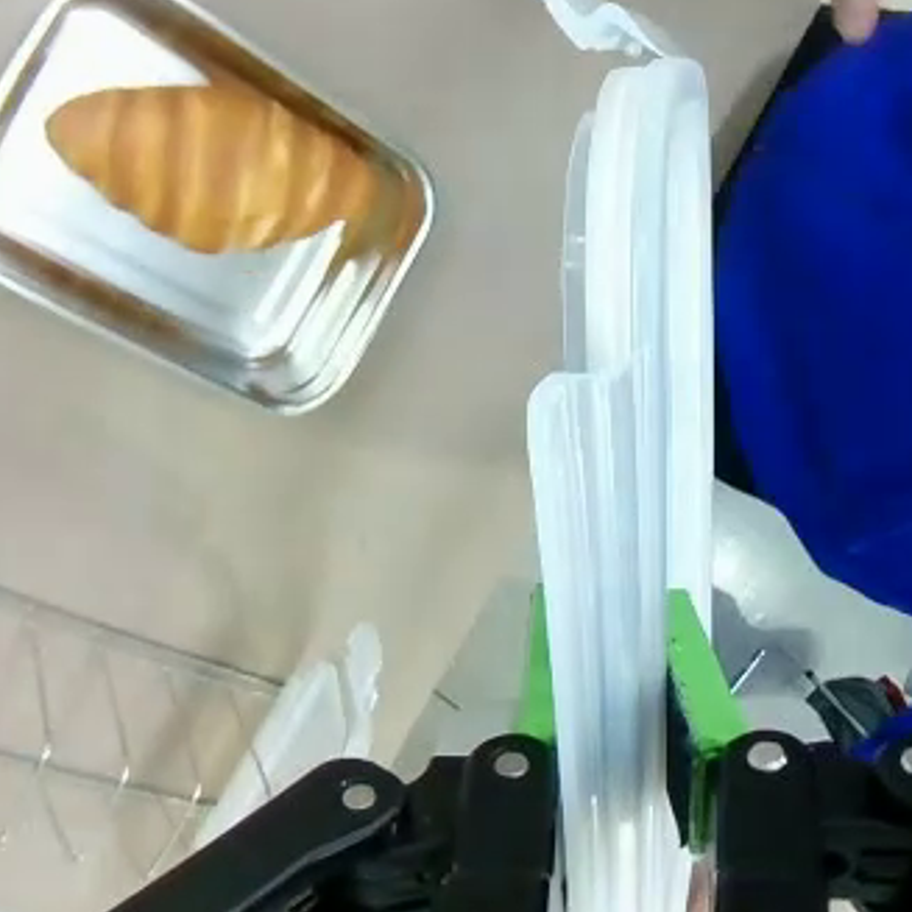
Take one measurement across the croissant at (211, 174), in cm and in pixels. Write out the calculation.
Real size ≈ 6.9 cm
Endpoints: (208, 84), (214, 252)
Size in the image = √((214 - 208)² + (252 - 84)²) = 168 px
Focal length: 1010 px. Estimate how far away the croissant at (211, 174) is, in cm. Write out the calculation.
Depth = focal length · real size / size in the image = 1010 · 6.9 / 168 = 41.5 cm
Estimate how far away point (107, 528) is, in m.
0.44
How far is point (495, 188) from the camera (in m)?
0.51
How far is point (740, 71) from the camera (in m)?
0.58
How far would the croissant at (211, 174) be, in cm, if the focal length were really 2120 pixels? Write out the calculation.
Depth = focal length · real size / size in the image = 2120 · 6.9 / 168 = 87.1 cm
